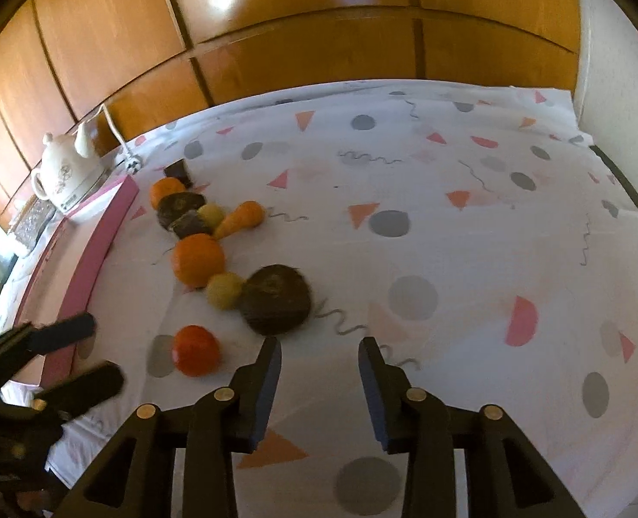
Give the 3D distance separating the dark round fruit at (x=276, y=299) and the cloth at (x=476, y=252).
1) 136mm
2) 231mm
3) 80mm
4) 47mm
1

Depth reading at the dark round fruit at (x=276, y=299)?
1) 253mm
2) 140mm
2

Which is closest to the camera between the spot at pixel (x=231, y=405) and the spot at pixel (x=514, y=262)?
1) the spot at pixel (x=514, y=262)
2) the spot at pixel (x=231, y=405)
2

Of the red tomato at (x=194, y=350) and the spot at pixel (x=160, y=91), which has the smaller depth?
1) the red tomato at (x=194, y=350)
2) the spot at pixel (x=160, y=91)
1

